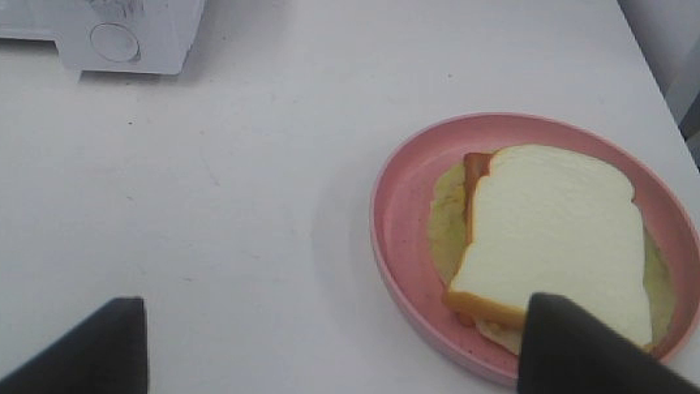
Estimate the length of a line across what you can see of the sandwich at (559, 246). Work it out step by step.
Actual size ≈ 12.6 cm
Opposite edges: (431, 253), (647, 242)
Size in the image = √((647 - 431)² + (253 - 242)²) = 216 px
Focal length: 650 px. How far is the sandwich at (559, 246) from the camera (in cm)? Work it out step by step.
Depth = focal length × actual size / size in the image = 650 × 12.6 / 216 = 37.9 cm
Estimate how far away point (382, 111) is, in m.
0.525
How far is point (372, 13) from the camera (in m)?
0.617
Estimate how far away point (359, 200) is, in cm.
46.2
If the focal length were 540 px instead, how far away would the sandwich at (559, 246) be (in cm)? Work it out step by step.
Depth = focal length × actual size / size in the image = 540 × 12.6 / 216 = 31.5 cm
